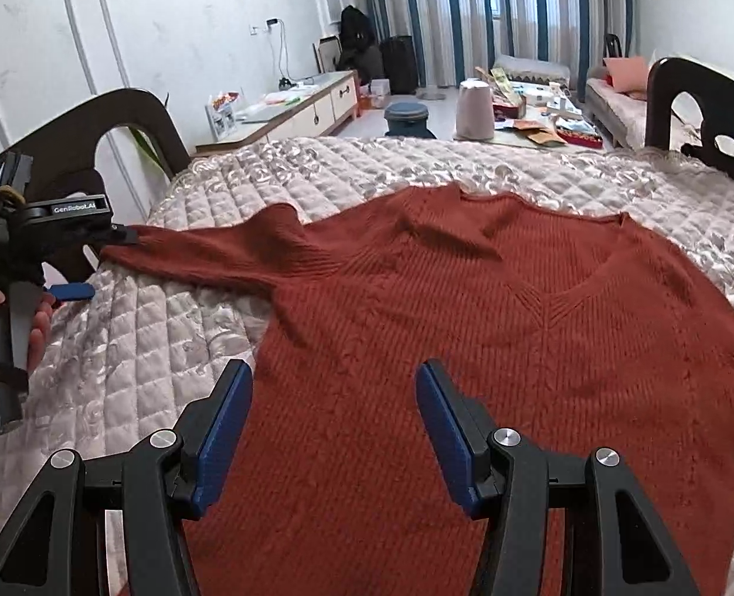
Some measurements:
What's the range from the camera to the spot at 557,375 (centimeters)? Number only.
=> 18.0
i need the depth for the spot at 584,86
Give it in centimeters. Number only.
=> 267.4
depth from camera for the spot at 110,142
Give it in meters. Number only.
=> 1.100
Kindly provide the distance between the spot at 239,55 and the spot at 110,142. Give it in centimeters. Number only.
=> 106.9
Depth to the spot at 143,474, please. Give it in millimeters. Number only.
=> 59
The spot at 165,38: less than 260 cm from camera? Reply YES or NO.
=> YES.
